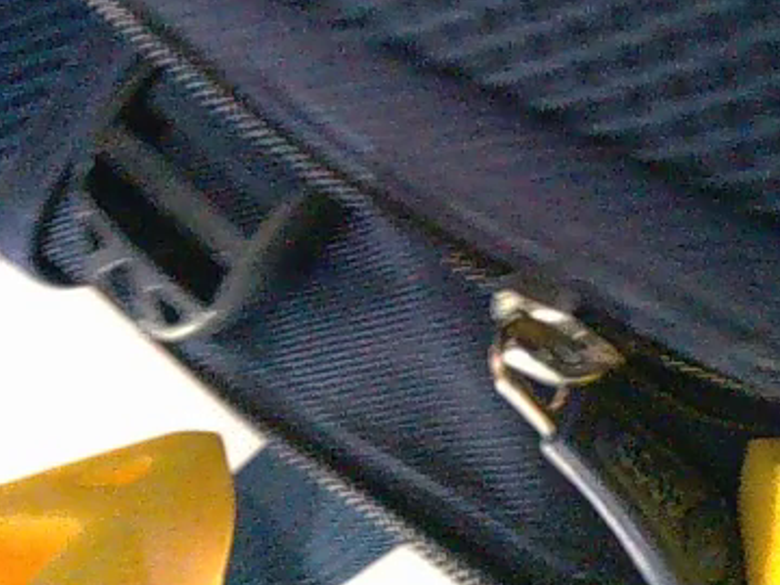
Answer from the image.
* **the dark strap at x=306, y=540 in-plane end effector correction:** 2.7 cm to the left / 3.7 cm down
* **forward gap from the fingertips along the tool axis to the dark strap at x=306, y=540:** 2.2 cm
